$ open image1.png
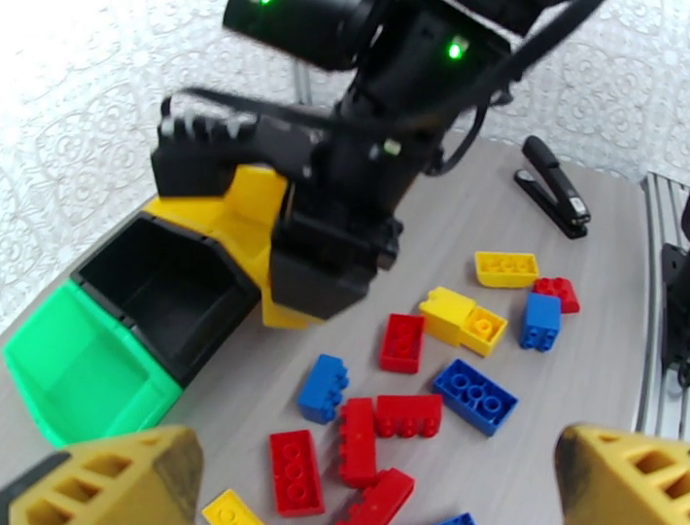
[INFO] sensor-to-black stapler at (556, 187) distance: 444 millimeters.
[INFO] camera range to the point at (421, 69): 158 millimeters.
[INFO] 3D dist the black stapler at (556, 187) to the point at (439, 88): 357 millimeters.
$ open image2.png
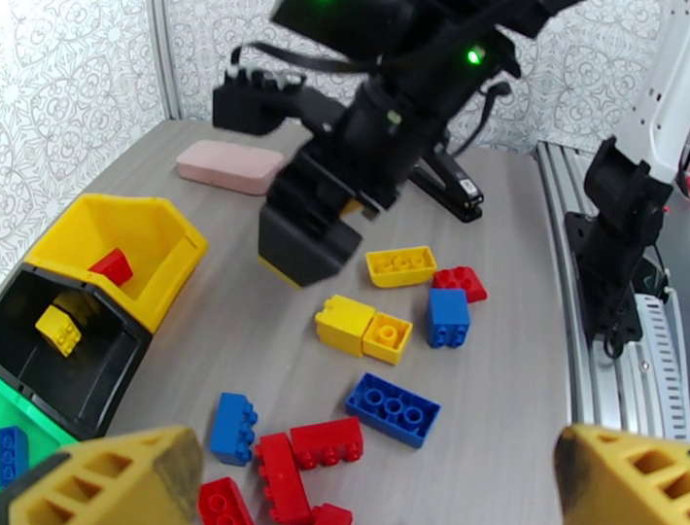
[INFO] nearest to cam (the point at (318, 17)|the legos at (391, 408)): The point at (318, 17).
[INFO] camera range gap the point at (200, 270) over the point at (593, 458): 346 millimeters.
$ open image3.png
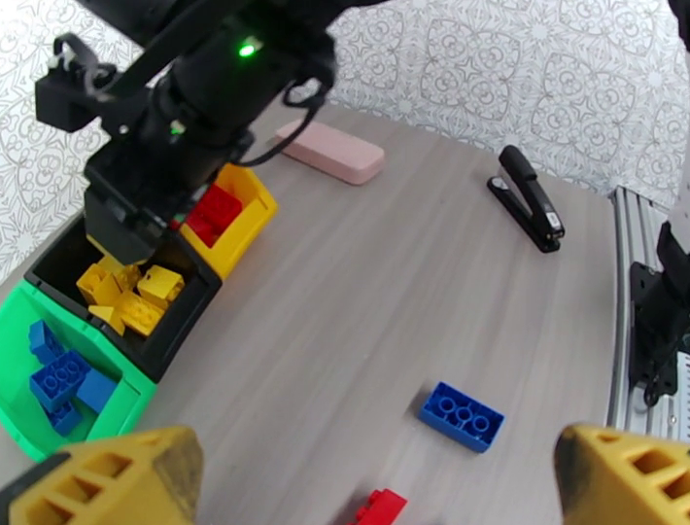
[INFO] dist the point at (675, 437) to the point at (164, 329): 508 millimeters.
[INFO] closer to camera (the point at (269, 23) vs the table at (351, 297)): The point at (269, 23).
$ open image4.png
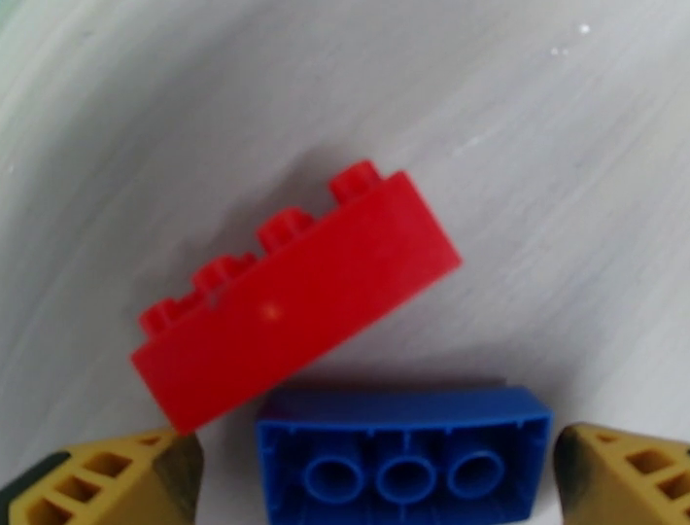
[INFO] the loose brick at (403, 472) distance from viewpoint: 84 millimeters.
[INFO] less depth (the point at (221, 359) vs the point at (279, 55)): The point at (221, 359).
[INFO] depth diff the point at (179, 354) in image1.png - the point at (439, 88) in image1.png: 153 millimeters.
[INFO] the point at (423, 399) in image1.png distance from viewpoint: 281 millimeters.
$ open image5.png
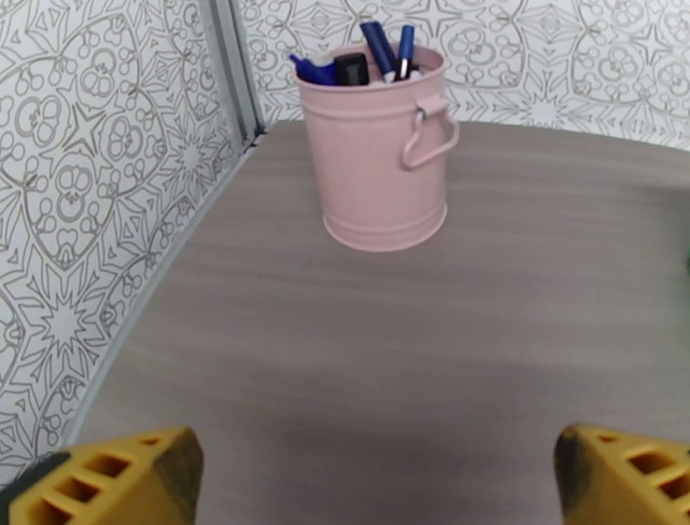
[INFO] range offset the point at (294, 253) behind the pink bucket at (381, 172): 52 millimeters.
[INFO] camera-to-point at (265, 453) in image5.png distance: 182 millimeters.
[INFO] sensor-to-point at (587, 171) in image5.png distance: 307 millimeters.
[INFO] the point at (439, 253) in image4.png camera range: 65 millimeters.
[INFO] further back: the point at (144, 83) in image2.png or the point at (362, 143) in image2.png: The point at (144, 83) in image2.png.
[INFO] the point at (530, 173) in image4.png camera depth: 93 millimeters.
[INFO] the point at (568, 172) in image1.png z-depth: 543 millimeters.
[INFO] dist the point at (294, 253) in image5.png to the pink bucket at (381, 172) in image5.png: 89 millimeters.
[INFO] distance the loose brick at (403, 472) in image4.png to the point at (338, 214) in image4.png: 61 millimeters.
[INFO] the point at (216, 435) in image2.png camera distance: 255 millimeters.
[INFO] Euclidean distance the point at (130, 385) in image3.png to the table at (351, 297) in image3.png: 227 millimeters.
